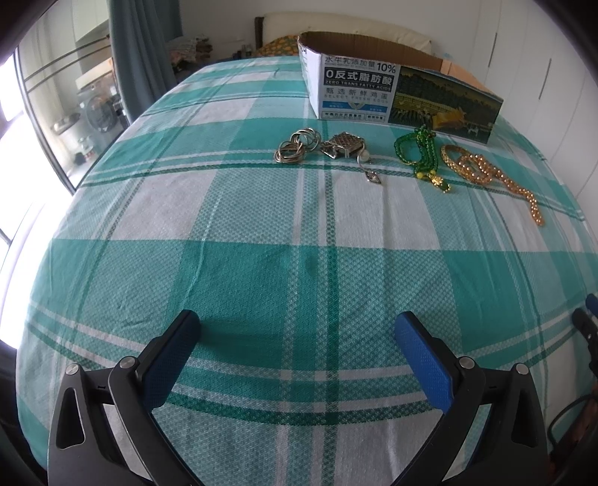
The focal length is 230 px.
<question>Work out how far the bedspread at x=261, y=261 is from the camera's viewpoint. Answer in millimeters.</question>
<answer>132</answer>
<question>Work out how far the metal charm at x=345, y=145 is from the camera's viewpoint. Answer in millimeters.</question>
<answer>181</answer>
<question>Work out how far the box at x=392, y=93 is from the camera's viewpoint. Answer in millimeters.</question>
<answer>200</answer>
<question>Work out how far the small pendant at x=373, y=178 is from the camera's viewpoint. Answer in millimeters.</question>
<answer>175</answer>
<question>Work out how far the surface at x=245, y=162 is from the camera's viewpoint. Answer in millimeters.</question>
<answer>186</answer>
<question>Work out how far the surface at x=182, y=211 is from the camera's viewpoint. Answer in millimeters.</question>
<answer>155</answer>
